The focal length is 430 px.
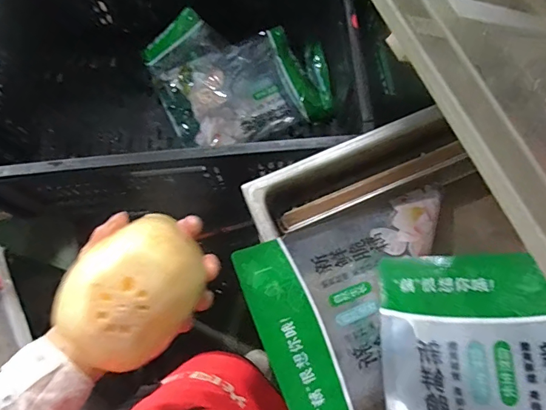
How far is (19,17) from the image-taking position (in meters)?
0.725

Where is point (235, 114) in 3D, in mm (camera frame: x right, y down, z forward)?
(-70, -170, 809)

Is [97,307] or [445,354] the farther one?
[445,354]

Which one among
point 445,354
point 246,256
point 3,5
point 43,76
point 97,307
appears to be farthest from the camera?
point 43,76

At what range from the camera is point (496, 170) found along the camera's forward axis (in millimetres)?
200

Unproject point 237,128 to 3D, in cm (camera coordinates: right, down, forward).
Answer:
(-6.6, -14.2, 80.0)

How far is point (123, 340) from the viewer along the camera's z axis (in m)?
0.215

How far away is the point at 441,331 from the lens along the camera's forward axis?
1.422 feet

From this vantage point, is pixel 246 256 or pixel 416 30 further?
pixel 246 256

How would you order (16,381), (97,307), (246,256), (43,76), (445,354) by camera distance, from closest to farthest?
(97,307) → (16,381) → (445,354) → (246,256) → (43,76)

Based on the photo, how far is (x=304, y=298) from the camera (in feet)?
1.556

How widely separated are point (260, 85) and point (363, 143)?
34.4 cm

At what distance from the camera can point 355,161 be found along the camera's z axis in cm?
54.0

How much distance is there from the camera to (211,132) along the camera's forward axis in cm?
78.6

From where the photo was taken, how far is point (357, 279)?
50.0cm

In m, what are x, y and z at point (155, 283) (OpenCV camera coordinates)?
(-0.060, 0.040, 0.219)

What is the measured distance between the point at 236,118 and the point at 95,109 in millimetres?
289

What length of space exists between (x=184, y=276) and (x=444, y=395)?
30.1 cm

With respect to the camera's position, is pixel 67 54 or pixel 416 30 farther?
pixel 67 54

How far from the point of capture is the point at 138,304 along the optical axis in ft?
0.709

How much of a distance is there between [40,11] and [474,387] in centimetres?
84.5

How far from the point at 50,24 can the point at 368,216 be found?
0.652 metres

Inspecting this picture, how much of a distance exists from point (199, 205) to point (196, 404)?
344 millimetres
